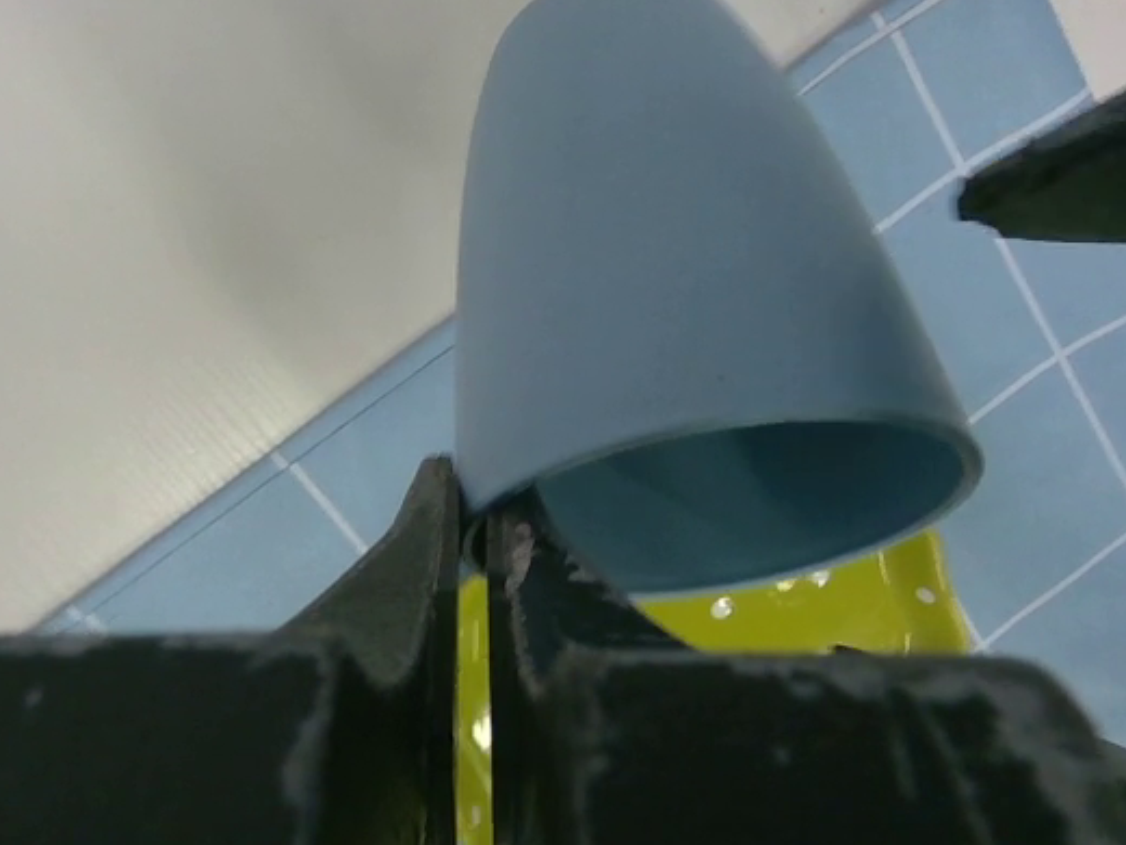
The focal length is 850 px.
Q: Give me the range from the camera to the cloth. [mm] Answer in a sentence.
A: The camera sees the cloth at a depth of 317 mm.
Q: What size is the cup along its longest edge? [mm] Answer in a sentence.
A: The actual length of the cup is close to 115 mm.
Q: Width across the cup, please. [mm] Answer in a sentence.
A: The width of the cup is 70 mm.
